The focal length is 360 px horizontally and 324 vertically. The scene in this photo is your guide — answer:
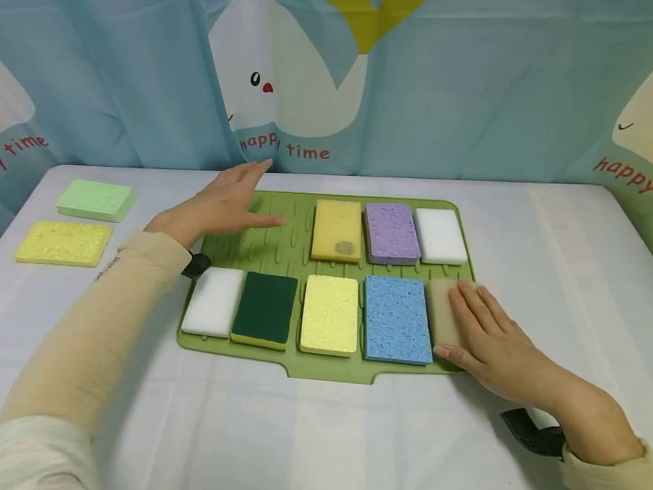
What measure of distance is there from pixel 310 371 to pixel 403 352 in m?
0.11

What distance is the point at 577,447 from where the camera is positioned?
1.114 ft

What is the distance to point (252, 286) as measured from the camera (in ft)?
1.51

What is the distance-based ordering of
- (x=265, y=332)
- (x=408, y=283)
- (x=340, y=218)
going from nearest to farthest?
1. (x=265, y=332)
2. (x=408, y=283)
3. (x=340, y=218)

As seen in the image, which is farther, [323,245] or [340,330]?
[323,245]

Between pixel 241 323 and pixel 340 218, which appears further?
pixel 340 218

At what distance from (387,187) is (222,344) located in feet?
1.29

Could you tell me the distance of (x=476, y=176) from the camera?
66.0cm

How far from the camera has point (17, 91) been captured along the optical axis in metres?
0.49

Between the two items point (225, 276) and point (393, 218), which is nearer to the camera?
point (225, 276)

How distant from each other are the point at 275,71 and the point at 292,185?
195mm

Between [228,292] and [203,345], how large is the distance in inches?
3.20

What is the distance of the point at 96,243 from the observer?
1.648 feet

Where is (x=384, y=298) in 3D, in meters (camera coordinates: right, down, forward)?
(0.075, 0.077, 0.479)

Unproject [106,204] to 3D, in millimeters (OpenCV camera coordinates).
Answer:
(-354, -72, 532)

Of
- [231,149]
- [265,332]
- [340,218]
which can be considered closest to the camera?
[265,332]

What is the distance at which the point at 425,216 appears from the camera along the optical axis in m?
0.57

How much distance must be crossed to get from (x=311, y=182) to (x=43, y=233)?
1.434 feet

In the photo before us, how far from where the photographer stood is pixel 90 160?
2.054 feet

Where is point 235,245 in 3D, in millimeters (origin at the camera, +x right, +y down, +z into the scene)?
(-140, 1, 531)

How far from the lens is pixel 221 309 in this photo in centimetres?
44.2

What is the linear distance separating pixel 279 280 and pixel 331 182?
24.2cm

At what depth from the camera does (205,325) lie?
16.90 inches
